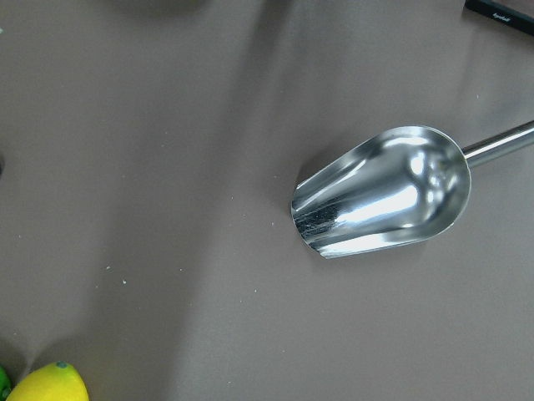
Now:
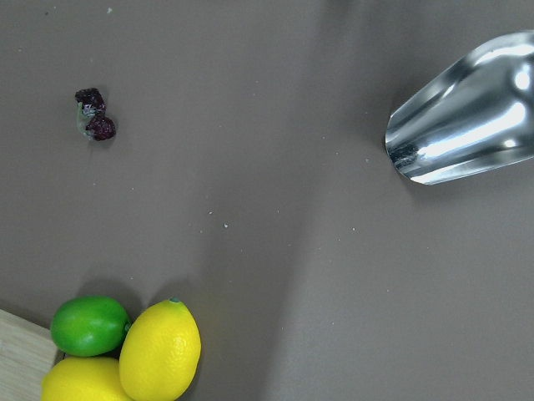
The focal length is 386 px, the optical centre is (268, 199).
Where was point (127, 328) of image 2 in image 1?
[5, 395]
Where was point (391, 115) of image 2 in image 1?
[299, 183]
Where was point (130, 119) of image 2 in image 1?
[19, 158]
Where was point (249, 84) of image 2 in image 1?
[157, 135]
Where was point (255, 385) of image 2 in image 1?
out of view
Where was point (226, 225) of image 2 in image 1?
[124, 282]
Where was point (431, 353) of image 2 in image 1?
out of view
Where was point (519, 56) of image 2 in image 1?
[415, 145]
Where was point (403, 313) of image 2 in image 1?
[297, 373]
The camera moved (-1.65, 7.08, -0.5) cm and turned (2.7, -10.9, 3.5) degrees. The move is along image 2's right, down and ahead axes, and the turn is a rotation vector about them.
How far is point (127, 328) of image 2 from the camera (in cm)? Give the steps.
Match in image 1: (5, 395)
Lens distortion: small
With the camera's turn undone = (5, 395) rotated by (-2.7, 10.9, -3.5) degrees = (108, 410)
Disparity in y = 410 - 328 = 82 px
Pixels from centre = 410 - 199 = 211 px
Depth = (focal length * move down - pixels from centre * move ahead) / disparity = (386 * 7.08 - 211 * (-0.5)) / 82 = (2732.88 - (-105.5)) / 82 = 2838.38 / 82 = 34.6 cm
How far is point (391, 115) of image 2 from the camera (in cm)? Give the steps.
Match in image 1: (299, 183)
Lens distortion: small
With the camera's turn undone = (299, 183) rotated by (-2.7, 10.9, -3.5) degrees = (374, 197)
Disparity in y = 197 - 115 = 82 px
Pixels from centre = 197 - 199 = -2 px
Depth = (focal length * move down - pixels from centre * move ahead) / disparity = (386 * 7.08 - (-2) * (-0.5)) / 82 = (2732.88 - 1) / 82 = 2731.88 / 82 = 33.3 cm
